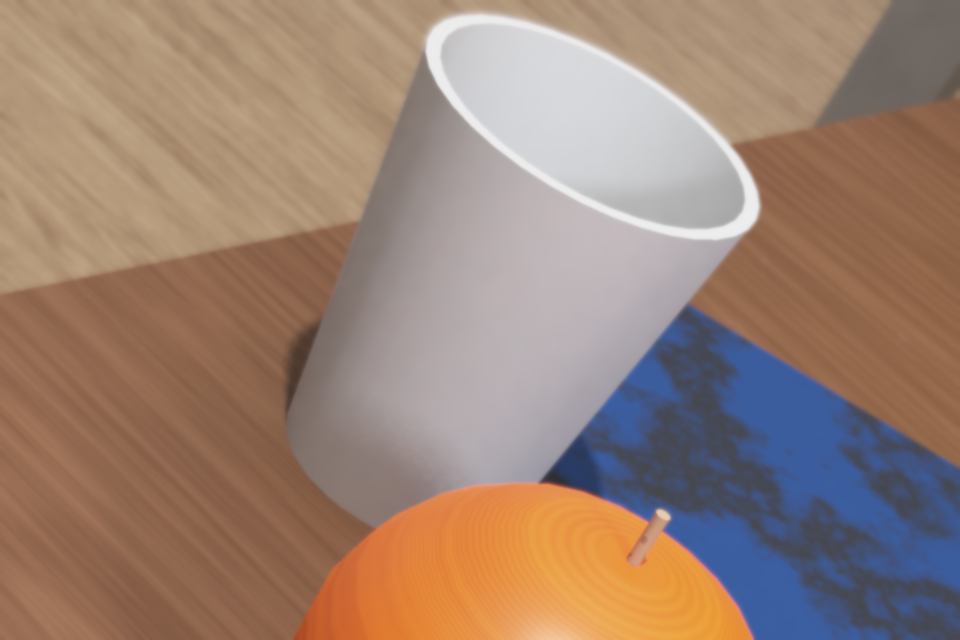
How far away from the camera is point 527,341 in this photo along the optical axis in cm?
49.6

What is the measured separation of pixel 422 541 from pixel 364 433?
0.108 m

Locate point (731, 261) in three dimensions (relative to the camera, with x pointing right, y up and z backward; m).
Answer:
(0.069, 0.016, -0.714)

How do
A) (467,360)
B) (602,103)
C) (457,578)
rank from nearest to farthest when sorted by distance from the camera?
1. (457,578)
2. (467,360)
3. (602,103)

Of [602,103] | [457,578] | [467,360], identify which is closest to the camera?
[457,578]

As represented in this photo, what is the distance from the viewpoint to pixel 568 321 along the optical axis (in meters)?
0.493

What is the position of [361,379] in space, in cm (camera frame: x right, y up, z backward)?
(-2.4, -1.2, -51.4)

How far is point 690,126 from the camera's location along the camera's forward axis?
21.04 inches

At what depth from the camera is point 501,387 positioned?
50.3 cm

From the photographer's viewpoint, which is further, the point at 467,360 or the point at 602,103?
the point at 602,103

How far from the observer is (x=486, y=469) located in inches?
20.38

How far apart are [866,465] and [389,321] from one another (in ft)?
0.619

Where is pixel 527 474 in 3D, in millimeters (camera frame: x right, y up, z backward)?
(10, -31, -525)

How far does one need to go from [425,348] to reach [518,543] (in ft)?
0.334

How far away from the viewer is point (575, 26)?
10.870 ft

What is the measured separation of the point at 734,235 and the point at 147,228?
194.4 centimetres

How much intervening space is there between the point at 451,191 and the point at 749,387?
0.188 meters

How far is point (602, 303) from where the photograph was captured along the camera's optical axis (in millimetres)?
491

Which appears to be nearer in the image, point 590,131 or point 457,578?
point 457,578

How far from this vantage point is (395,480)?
0.519 metres

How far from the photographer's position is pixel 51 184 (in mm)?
2389
